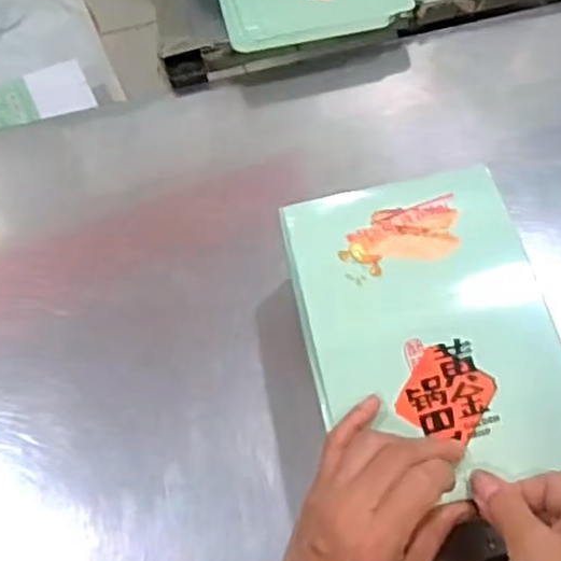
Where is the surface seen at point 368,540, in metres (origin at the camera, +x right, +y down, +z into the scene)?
(0.049, 0.140, 0.425)

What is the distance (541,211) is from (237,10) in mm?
368

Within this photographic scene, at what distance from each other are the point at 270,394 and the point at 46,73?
96.8 centimetres

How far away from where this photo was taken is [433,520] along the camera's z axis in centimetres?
46.6

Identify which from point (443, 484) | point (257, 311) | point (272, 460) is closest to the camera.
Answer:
point (443, 484)

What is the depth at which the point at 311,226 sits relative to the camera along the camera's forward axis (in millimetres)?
561

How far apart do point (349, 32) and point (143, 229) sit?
0.287 metres

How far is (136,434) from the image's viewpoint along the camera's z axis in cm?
63.6

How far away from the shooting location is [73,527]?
607 mm

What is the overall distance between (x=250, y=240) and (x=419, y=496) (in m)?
0.345

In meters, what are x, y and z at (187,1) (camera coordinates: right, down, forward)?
(-0.105, -0.319, 0.871)

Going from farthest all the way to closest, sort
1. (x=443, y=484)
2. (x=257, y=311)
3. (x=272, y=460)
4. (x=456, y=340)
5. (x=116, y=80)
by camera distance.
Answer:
1. (x=116, y=80)
2. (x=257, y=311)
3. (x=272, y=460)
4. (x=456, y=340)
5. (x=443, y=484)

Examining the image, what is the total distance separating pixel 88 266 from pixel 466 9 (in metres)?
0.468

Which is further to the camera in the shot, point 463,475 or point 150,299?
point 150,299

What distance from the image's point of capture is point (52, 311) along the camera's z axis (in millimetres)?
707

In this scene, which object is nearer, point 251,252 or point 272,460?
point 272,460

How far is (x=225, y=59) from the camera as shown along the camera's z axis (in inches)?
30.59

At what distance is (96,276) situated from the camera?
724 millimetres

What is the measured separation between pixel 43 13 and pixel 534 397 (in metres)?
1.388

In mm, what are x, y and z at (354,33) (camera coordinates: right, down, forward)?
(76, -255, 773)

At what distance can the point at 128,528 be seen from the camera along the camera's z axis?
0.601 meters

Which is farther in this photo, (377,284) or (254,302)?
(254,302)

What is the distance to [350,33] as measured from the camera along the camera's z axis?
2.526ft
